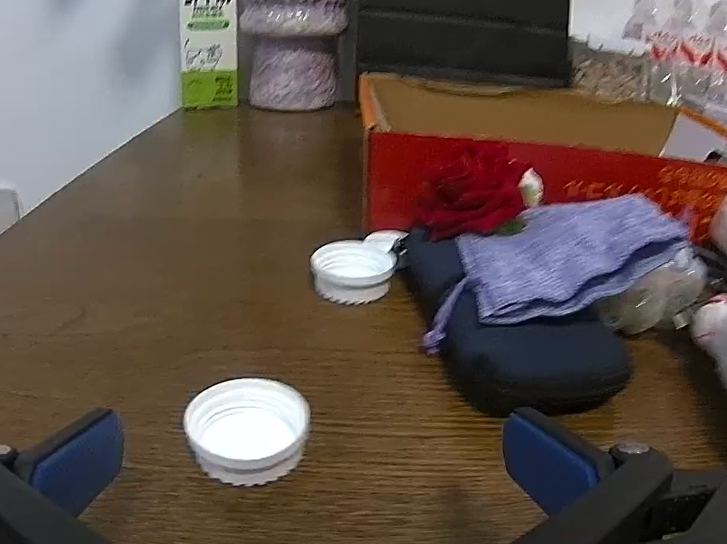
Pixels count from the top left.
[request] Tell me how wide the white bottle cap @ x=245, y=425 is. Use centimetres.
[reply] I'd say 4.0 centimetres.
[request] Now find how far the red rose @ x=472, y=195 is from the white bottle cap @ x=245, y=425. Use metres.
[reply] Looks like 0.156 metres.
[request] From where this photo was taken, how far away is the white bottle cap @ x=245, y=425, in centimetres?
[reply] Around 19.0 centimetres.
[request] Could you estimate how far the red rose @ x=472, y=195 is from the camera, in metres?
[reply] 0.276 metres, roughly.
